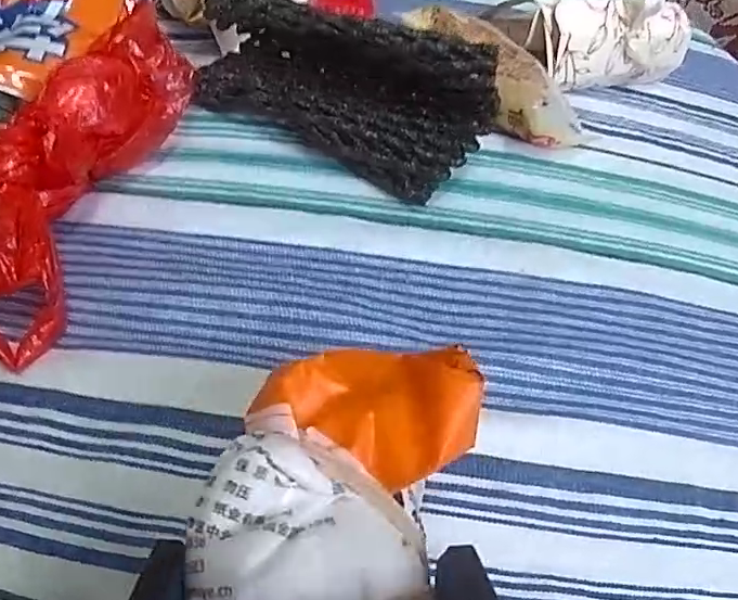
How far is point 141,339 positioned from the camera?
0.187 metres

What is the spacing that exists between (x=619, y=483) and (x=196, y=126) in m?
0.199

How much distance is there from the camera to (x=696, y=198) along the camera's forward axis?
0.821 ft

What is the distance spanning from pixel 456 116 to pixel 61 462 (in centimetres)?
16.9

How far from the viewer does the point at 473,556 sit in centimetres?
11.3

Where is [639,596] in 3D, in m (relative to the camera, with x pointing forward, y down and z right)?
(0.149, 0.073, 0.072)

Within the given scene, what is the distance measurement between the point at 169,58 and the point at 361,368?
150 mm

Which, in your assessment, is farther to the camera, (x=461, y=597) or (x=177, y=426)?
(x=177, y=426)

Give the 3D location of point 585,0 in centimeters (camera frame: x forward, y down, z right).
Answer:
(25.6, -13.0, 9.4)

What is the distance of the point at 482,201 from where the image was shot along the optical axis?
23.5 centimetres

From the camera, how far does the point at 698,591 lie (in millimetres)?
150

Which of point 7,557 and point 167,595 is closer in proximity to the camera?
point 167,595

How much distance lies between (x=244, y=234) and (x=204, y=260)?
17 millimetres

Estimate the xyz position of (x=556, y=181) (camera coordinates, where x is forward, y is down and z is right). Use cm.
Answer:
(24.6, -4.6, 7.2)

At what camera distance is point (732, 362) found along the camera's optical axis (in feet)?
0.651

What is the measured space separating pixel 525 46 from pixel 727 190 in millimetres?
107

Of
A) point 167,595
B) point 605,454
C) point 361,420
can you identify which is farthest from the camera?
point 605,454

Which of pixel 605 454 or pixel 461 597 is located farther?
pixel 605 454

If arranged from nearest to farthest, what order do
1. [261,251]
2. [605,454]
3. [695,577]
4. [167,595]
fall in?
[167,595], [695,577], [605,454], [261,251]

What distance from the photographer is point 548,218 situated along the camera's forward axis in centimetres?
23.2

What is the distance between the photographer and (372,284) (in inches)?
8.12

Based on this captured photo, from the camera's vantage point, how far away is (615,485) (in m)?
0.168

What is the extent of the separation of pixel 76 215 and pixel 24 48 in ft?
0.229
